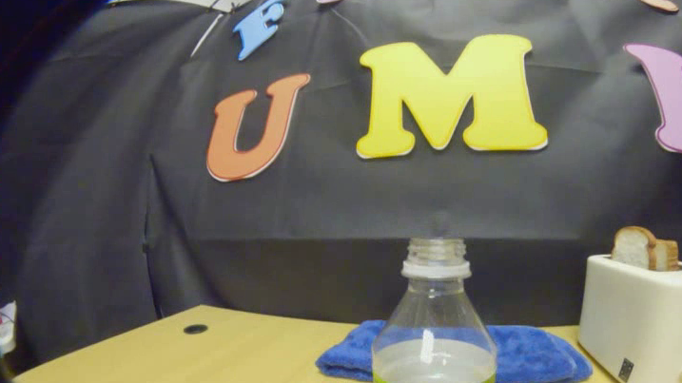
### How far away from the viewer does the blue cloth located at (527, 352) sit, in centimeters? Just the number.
27.7

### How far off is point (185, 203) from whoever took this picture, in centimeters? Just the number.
90.4

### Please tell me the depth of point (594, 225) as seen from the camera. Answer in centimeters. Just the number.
36.5

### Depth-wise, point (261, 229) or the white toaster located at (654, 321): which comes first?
white toaster located at (654, 321)

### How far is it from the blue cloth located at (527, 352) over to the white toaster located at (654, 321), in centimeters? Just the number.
17.6

